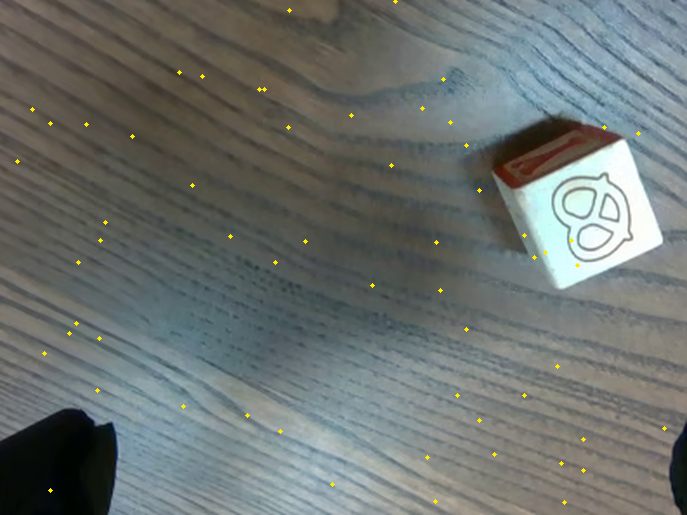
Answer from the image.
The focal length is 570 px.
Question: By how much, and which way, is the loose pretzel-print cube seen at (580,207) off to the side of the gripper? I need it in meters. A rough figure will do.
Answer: right: 0.05 m

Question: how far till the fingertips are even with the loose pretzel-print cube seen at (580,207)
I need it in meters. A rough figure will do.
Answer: 0.06 m

